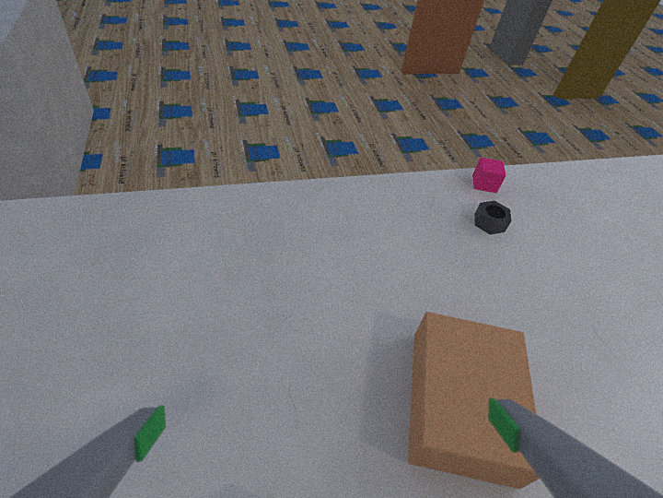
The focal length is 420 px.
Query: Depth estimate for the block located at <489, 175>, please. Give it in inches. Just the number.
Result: 14.7
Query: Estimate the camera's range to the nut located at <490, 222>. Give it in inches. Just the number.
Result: 13.4
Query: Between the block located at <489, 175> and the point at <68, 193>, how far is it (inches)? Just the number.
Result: 65.1
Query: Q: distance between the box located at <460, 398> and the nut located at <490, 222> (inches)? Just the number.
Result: 6.7
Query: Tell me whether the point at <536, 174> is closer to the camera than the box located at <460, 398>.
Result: No.
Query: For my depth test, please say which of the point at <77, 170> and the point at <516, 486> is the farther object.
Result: point at <77, 170>
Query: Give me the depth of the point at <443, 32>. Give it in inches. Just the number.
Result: 96.7
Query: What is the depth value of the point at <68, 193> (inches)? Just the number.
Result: 61.8
